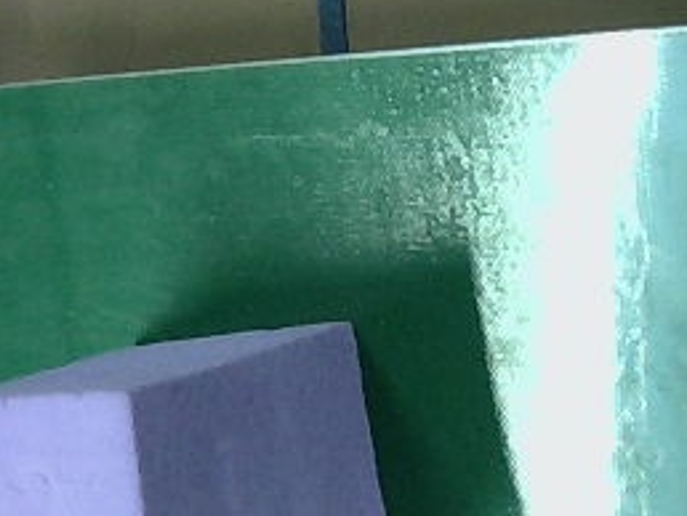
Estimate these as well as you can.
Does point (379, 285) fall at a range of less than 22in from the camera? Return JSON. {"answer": true}
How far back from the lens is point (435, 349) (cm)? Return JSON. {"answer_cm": 22.6}
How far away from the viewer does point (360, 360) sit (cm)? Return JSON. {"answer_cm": 23.6}
